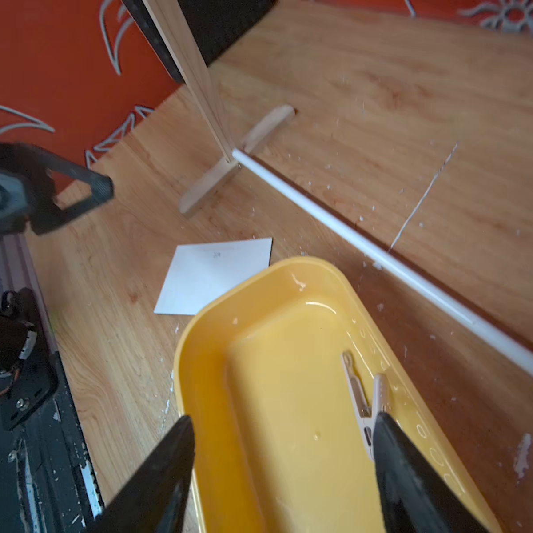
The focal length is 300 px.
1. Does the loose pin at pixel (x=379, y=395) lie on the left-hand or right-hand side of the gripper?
right
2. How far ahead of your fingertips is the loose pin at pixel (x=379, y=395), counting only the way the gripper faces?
~10.6 centimeters
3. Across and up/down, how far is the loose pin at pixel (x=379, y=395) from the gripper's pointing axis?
7.5 centimeters right / 11.0 centimeters down
